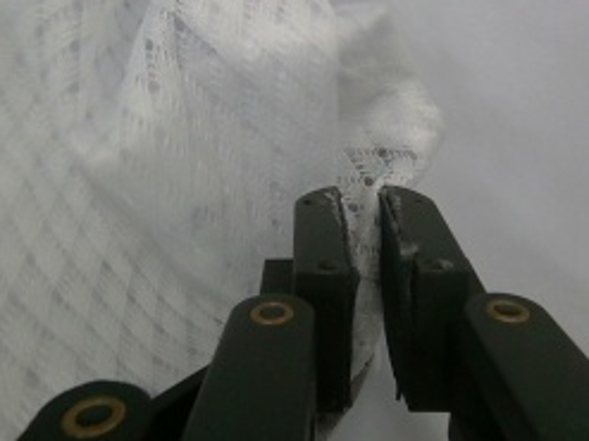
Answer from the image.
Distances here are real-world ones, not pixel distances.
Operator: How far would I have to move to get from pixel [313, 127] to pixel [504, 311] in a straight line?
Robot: I get 79 millimeters.
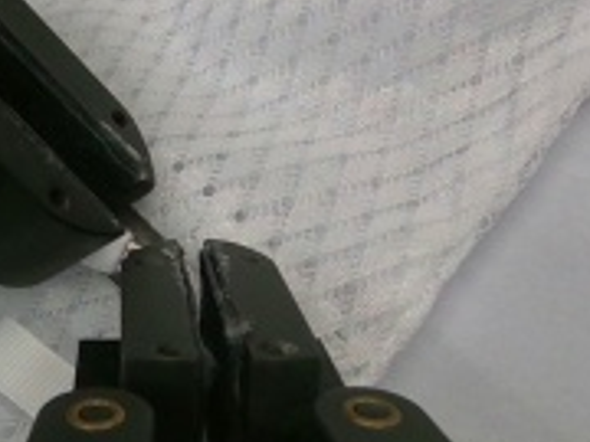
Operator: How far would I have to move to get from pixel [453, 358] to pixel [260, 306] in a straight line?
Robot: I get 42 millimeters.
